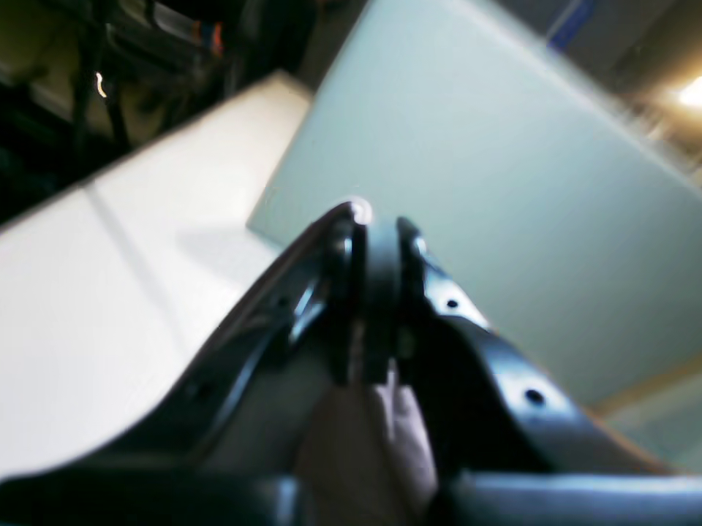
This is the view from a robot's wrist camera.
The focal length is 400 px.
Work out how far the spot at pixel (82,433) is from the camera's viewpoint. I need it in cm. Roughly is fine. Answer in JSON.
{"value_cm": 37}
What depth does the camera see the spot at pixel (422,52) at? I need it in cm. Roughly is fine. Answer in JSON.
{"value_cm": 48}
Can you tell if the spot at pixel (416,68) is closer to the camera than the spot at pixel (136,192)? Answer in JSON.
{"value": true}
